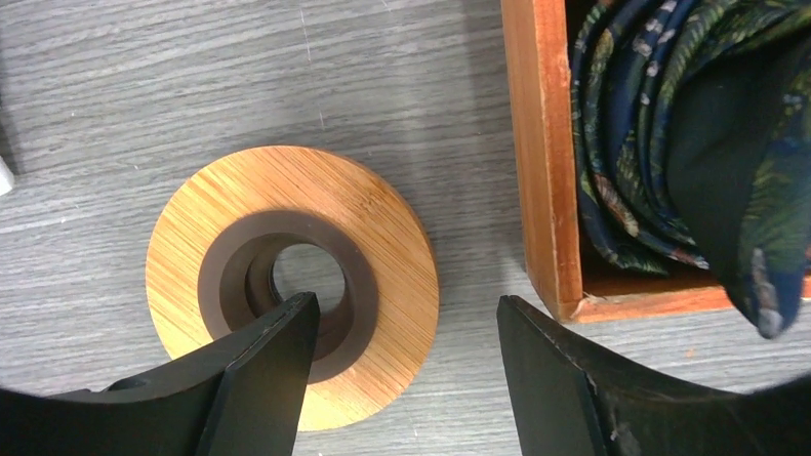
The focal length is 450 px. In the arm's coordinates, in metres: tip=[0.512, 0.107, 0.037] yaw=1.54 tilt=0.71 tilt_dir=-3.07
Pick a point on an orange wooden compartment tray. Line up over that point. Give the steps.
Orange wooden compartment tray: at (586, 291)
Going straight down, the gripper lands at: (405, 305)
Gap right in the image: about 0.051 m
Gap up in the image: about 0.014 m
Image right, in the arm's axes = (cos(yaw), sin(yaw)) = (cos(1.54), sin(1.54)) = (0.031, 1.000)
Image up, in the arm's axes = (-sin(yaw), cos(yaw)) = (-1.000, 0.031)
Move = gap right * image right + gap up * image up = 0.051 * (0.031, 1.000) + 0.014 * (-1.000, 0.031) = (-0.012, 0.051) m
New position = tip + move = (0.512, 0.107) + (-0.012, 0.051) = (0.500, 0.158) m
Length of the move = sqrt((-0.012)^2 + 0.051^2) = 0.052 m
Lined up before the move (within 0.02 m)? 0.052 >= 0.02, so no
